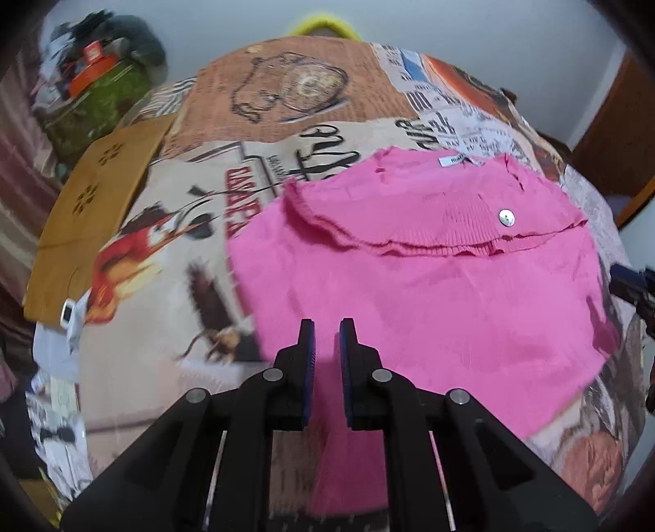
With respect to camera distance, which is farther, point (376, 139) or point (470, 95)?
point (470, 95)

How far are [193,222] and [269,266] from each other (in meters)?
0.129

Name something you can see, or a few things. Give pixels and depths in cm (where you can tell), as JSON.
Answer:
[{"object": "printed bedspread", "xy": [172, 286], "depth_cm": 17.9}, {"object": "brown cardboard sheet", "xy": [94, 221]}]

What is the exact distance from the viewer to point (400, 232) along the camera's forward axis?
0.166 metres

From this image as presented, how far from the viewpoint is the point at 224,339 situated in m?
0.165

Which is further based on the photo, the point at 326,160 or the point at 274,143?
the point at 274,143

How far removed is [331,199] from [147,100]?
851 mm

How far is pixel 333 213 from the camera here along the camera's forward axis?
0.572 ft

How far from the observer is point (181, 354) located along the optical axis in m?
0.158

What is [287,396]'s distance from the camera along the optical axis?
7.1 cm

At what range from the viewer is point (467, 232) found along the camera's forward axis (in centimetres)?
16.5

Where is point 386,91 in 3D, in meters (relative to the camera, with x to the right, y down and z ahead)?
(0.102, -0.305, 0.359)

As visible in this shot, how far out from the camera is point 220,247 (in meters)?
0.201

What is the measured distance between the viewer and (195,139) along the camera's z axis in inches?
12.61

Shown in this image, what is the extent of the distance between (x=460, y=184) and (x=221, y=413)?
0.227 meters

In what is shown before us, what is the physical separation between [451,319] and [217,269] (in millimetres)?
174

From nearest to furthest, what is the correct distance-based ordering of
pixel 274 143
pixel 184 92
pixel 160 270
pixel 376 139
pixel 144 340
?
pixel 144 340, pixel 160 270, pixel 376 139, pixel 274 143, pixel 184 92

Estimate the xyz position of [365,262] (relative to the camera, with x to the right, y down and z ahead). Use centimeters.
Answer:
(2.3, -0.1, 15.8)
